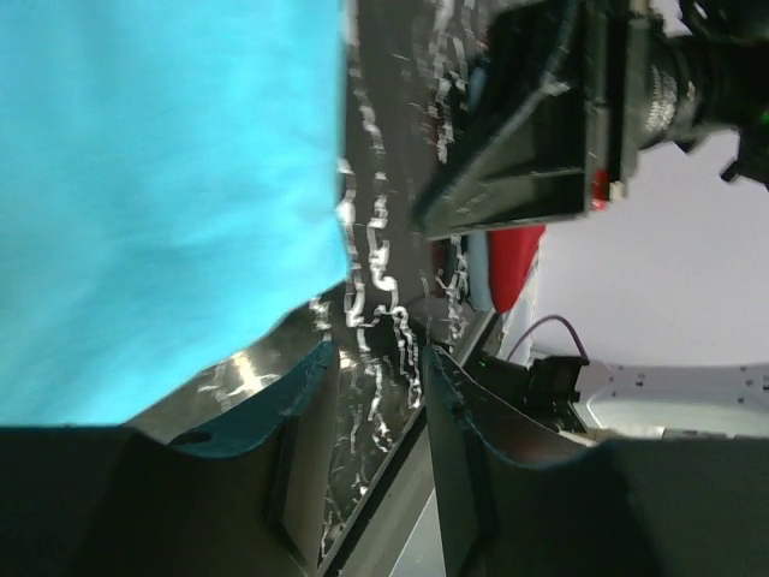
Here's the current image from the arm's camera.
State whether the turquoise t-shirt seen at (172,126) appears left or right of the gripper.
left
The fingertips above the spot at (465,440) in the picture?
yes
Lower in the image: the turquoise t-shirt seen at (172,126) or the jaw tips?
the jaw tips
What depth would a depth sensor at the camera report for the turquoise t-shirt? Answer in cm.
16.1 cm
